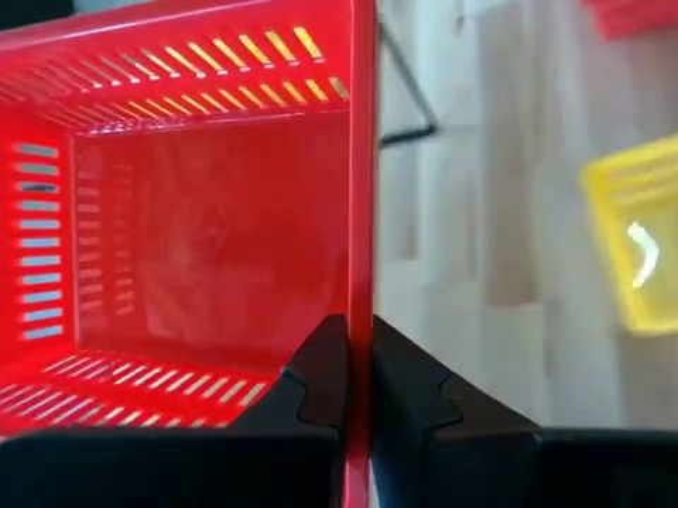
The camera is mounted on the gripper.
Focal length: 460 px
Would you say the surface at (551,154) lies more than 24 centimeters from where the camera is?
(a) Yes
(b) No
a
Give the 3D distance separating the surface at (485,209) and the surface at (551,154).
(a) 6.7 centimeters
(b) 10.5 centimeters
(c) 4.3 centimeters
a
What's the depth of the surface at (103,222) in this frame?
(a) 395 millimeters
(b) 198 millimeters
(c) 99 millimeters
b
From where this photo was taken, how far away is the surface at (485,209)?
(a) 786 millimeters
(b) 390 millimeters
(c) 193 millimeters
b
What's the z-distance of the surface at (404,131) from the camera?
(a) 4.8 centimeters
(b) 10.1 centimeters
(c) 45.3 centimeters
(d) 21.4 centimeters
c
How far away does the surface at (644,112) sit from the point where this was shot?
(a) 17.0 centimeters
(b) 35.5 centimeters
b
